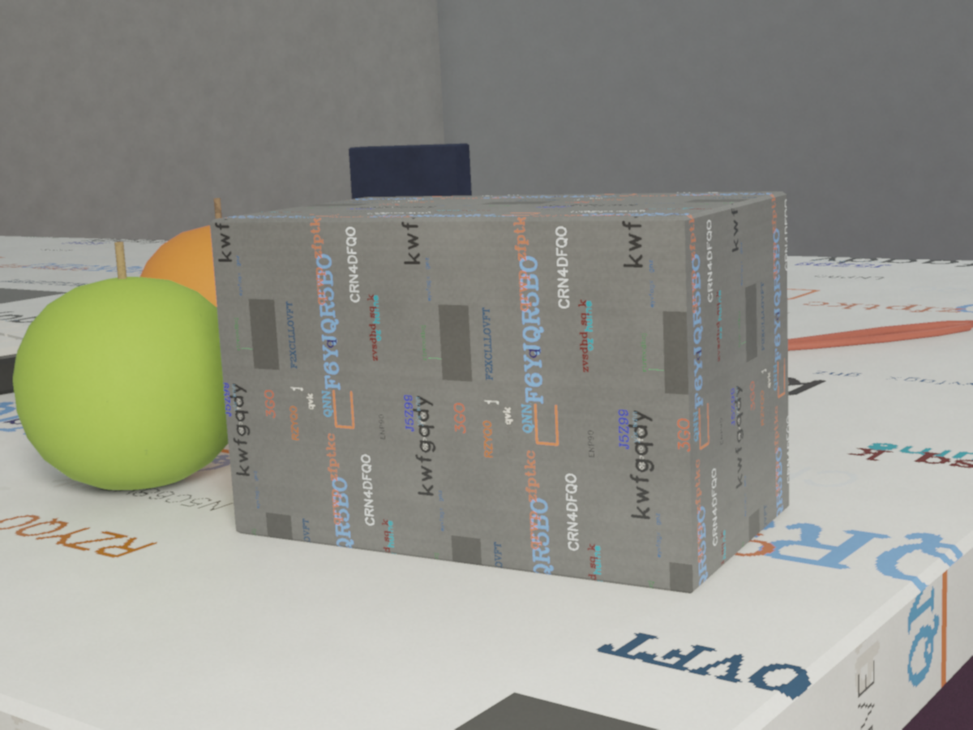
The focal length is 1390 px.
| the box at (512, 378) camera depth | 11.7 inches |
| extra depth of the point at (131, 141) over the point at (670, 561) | 150.8 inches |
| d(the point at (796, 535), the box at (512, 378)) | 3.1 inches |
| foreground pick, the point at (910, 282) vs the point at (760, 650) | The point at (760, 650) |
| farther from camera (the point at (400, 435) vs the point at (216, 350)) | The point at (216, 350) |
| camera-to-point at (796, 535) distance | 12.7 inches |
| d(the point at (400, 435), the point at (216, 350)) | 3.3 inches |
